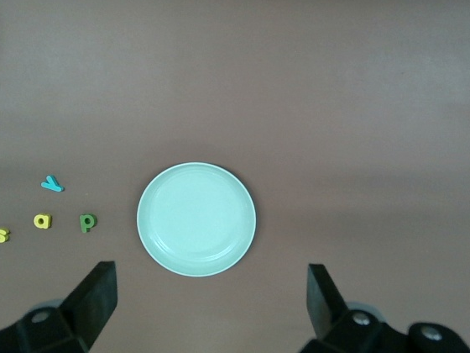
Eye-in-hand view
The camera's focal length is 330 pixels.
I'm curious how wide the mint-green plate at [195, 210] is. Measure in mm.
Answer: 198 millimeters
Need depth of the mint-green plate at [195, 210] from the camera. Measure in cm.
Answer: 56.0 centimeters
